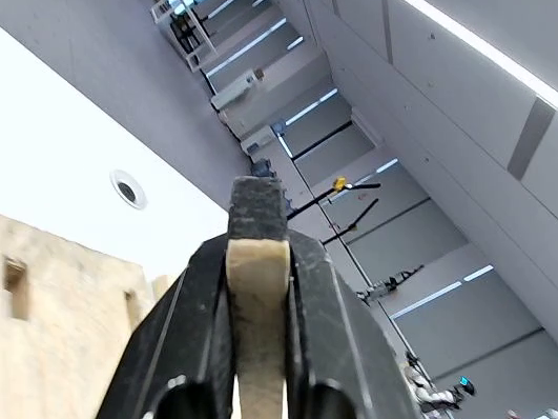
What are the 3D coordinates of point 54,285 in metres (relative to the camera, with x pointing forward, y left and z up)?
(0.195, 0.142, -0.048)

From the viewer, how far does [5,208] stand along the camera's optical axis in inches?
8.94

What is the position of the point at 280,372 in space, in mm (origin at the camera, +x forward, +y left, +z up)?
(77, 0, -40)

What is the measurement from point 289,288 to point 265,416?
47mm

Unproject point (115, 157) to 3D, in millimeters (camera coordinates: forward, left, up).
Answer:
(409, 212, 67)

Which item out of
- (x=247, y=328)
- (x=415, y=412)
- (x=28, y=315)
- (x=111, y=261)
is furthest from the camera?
(x=111, y=261)

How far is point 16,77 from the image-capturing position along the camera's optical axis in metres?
0.316

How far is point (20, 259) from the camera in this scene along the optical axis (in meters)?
0.184

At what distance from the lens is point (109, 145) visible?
409 mm

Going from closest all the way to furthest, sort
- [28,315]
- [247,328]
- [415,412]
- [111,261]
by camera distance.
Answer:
[415,412], [247,328], [28,315], [111,261]

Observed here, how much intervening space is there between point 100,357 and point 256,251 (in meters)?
0.191

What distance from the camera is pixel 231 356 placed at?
0.227 ft

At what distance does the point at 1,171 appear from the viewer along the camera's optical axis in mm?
243

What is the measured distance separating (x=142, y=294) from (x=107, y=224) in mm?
101

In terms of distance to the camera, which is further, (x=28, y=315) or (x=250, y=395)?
(x=28, y=315)

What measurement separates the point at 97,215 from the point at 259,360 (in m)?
0.301

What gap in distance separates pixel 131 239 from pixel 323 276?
1.080 ft

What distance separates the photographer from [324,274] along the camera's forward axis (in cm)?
6.8

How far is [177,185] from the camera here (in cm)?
53.9

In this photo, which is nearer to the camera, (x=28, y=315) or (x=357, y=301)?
(x=357, y=301)

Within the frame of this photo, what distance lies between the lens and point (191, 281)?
6.6 cm

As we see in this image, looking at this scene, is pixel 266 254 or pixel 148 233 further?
pixel 148 233

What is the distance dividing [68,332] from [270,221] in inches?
7.23
